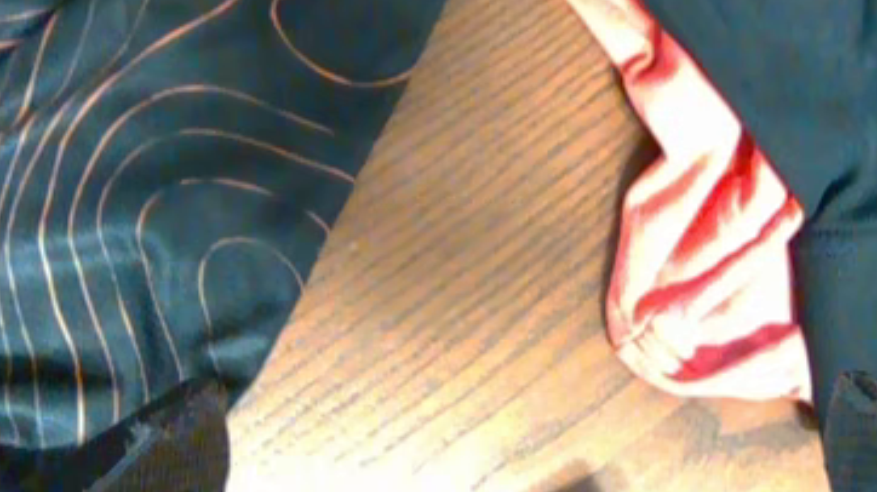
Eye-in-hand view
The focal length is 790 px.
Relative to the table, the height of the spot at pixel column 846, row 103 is 27 mm.
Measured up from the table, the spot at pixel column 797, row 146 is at 24 mm.
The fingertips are 136 mm off the table.
